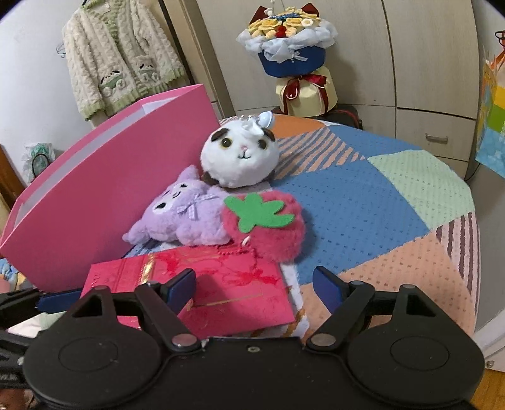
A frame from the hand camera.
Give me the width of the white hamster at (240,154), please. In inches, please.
Somewhere near 2.6 in.
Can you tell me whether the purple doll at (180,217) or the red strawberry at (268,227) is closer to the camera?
That's the red strawberry.
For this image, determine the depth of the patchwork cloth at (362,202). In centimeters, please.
20.0 cm, roughly.
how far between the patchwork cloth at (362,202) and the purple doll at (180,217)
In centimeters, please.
Around 16.4 cm, point to point.
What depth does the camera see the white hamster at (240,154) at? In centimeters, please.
Roughly 20.1 cm.
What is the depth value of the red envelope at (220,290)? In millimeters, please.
The camera is 154 mm from the red envelope at (220,290).
